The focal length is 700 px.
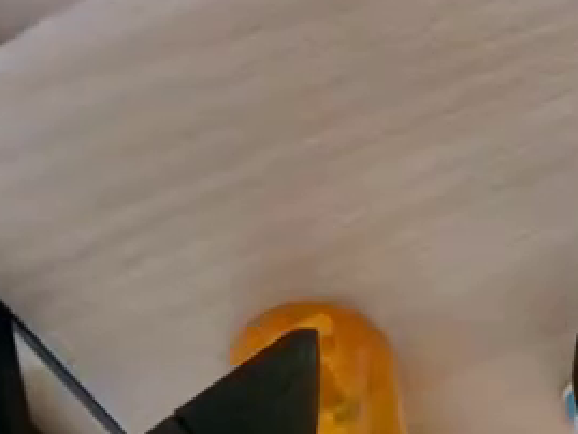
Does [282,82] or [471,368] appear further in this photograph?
[471,368]

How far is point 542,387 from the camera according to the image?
0.512ft

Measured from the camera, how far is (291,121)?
5.16 inches

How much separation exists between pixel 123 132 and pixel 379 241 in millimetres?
53

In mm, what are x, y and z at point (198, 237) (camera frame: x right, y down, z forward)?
(-18, 4, 143)

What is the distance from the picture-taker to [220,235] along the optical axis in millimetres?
142

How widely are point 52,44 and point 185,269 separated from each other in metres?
0.049

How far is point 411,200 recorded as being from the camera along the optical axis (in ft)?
0.448

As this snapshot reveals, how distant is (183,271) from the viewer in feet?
0.480

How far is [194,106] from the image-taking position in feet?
0.430

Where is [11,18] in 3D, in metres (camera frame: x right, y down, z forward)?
(-0.063, -0.046, 0.171)

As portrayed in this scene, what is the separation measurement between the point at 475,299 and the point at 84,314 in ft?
0.273

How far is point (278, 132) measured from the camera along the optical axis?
0.433 ft

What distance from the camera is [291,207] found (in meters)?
0.139

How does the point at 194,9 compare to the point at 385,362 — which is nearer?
the point at 194,9

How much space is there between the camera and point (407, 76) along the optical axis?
126 millimetres

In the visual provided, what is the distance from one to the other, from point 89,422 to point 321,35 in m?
0.127

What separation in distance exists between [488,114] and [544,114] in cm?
1.1

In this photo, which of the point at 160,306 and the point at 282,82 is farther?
the point at 160,306

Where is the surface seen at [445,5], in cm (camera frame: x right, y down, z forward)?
(2.8, -3.7, 12.0)
